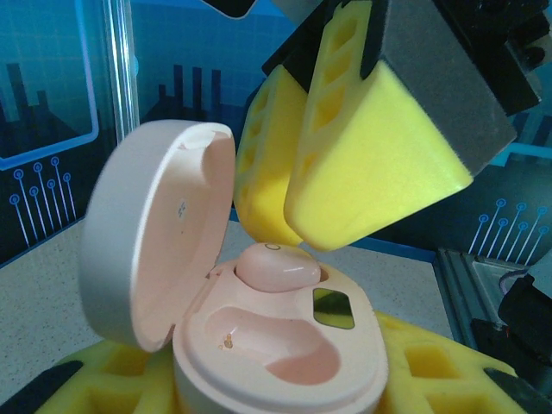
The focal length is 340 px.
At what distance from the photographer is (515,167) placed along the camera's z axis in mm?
612

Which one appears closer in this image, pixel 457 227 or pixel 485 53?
pixel 485 53

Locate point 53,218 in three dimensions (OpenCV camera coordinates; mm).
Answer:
(-429, 24, 642)

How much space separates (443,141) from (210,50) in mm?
686

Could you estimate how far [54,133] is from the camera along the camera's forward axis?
0.607m

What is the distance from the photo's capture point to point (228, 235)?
2.234 feet

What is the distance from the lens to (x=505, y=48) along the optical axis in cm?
9.5

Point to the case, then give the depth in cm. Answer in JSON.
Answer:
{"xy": [284, 372], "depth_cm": 6.5}

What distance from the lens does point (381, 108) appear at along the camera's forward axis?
2.56 inches

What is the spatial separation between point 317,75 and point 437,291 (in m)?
0.596

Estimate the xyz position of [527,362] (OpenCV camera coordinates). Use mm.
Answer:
(296, 184, 391)

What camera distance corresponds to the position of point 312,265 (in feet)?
0.289

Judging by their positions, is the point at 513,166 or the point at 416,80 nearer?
the point at 416,80

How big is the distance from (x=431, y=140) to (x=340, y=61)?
3.0 centimetres

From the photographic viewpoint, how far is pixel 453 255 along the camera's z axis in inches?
27.07

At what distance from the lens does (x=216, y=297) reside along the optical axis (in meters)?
0.077

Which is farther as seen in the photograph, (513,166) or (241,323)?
(513,166)

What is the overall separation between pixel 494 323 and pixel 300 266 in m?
0.554
